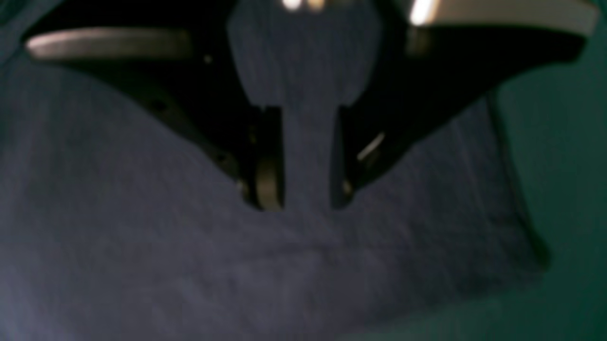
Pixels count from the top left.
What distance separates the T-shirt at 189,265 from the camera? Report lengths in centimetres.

18.3 cm.

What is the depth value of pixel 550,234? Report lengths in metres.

0.182 m.

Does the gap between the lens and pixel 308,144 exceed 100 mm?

Yes.

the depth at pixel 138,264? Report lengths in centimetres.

18.2 cm.

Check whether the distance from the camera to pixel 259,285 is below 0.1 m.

No.

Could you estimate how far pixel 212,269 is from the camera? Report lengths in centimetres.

18.4 cm.

